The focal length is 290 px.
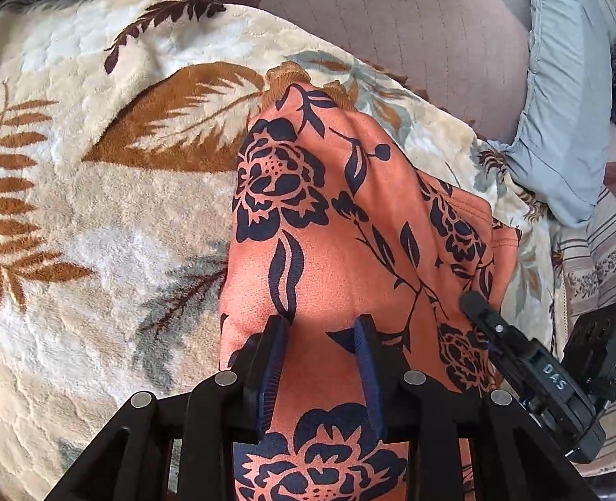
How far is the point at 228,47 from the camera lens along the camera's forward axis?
0.778 feet

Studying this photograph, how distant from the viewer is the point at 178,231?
0.604 ft

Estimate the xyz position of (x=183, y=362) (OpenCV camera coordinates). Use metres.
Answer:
(-0.078, 0.070, 0.166)

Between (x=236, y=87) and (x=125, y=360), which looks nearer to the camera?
(x=125, y=360)

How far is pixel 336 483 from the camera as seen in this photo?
0.097 meters

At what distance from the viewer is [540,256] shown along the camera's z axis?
44.8cm

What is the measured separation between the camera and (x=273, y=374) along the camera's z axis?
0.297ft

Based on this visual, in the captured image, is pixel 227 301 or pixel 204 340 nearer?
pixel 227 301

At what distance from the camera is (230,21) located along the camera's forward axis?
23.8 cm

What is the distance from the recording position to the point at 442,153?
351 millimetres

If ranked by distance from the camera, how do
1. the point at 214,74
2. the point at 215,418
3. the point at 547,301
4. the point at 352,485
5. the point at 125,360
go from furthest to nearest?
the point at 547,301
the point at 214,74
the point at 125,360
the point at 352,485
the point at 215,418

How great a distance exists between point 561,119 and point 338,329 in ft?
1.651

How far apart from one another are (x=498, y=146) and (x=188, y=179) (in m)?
0.499

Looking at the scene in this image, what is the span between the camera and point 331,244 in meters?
0.128

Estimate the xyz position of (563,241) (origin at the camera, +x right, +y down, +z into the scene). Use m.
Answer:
(0.593, -0.019, 0.504)

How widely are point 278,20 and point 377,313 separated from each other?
0.321 meters

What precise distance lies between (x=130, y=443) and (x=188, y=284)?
0.135 m
